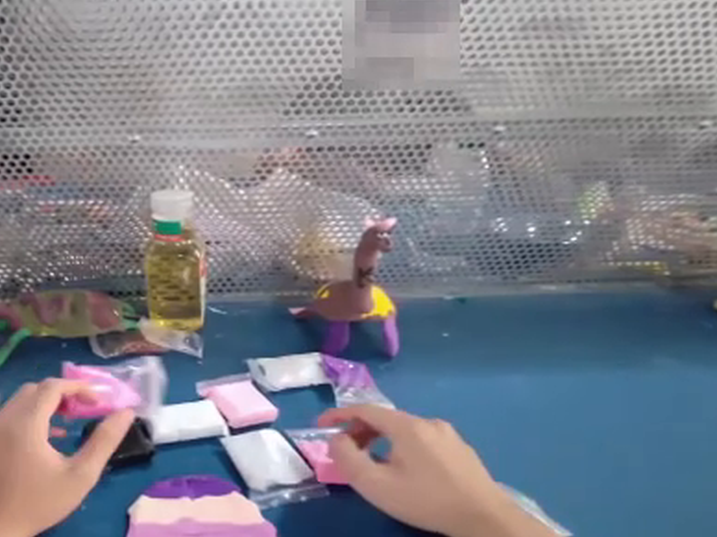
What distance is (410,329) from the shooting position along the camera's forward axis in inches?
28.87

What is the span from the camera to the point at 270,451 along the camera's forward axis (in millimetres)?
473

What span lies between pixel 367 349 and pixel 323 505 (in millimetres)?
247

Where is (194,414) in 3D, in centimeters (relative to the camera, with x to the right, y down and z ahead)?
(-13.3, 16.5, 48.9)

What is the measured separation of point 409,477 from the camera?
15.28 inches

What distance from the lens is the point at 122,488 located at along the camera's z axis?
1.329 ft

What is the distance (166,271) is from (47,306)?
135mm

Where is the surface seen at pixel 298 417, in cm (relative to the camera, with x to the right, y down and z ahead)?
(-4.9, 17.2, 52.3)

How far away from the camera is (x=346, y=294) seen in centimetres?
62.7

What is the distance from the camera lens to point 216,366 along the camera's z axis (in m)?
0.58

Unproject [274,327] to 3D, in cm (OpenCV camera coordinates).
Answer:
(-9.2, 8.9, 68.8)

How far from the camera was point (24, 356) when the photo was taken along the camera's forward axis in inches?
21.58

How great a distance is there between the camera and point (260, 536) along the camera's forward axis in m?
0.39

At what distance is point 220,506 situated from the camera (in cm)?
40.9
